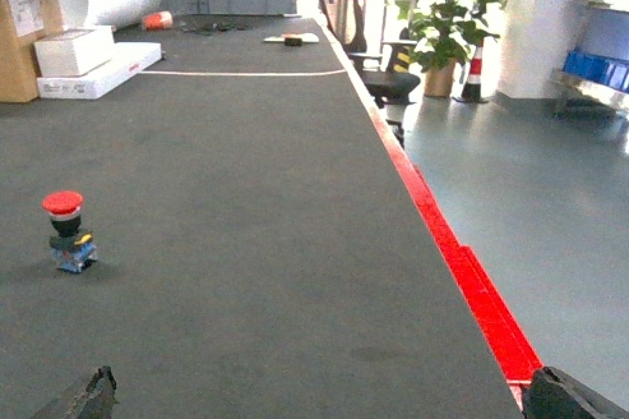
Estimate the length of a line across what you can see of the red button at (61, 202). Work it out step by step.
Physical size: about 3.8 cm
Endpoints: (42, 202), (82, 202)
Size in the image = 82 - 42 = 40 px
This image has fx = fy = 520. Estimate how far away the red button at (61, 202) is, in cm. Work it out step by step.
Distance from the camera = focal length * physical size / size in the image = 520 * 3.8 / 40 = 49.4 cm
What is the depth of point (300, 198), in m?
0.72
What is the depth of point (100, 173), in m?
0.79
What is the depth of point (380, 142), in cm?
94.0
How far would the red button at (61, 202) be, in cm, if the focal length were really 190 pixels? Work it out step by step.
Distance from the camera = focal length * physical size / size in the image = 190 * 3.8 / 40 = 18.1 cm
